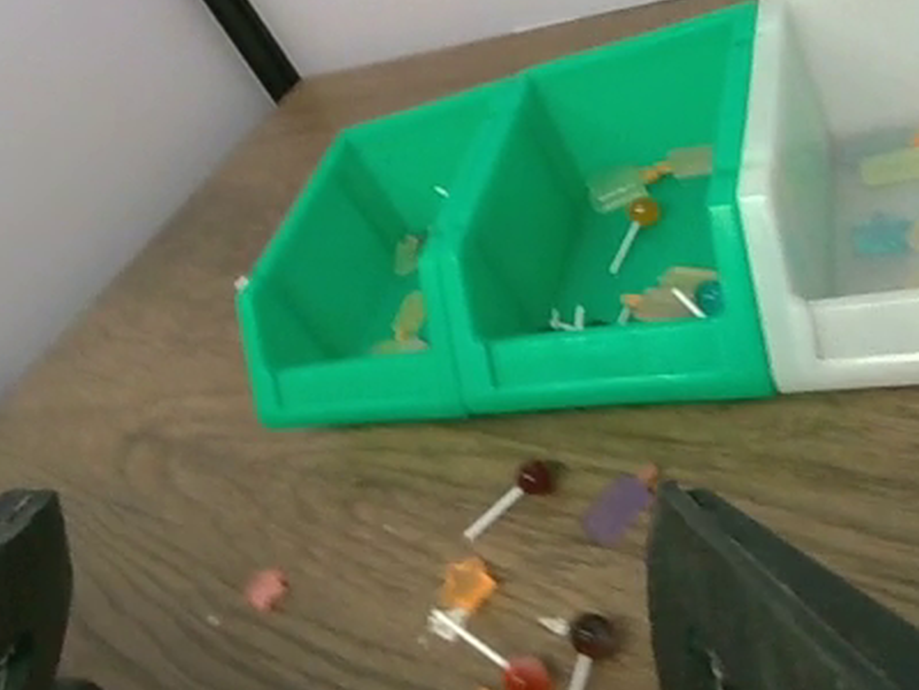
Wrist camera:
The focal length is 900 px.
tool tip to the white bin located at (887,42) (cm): 38.1
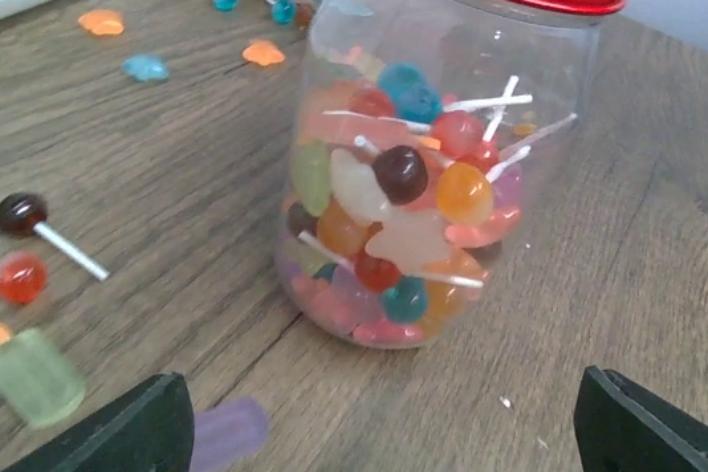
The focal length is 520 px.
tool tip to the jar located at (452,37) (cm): 7.7
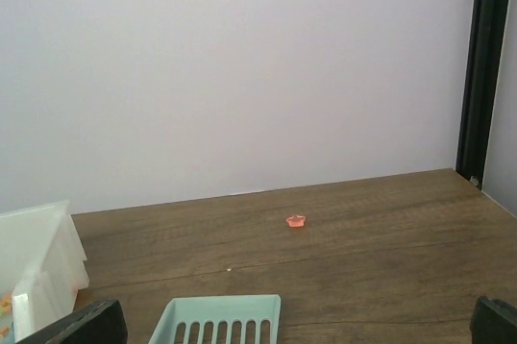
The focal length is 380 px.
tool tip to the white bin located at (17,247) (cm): 35.3
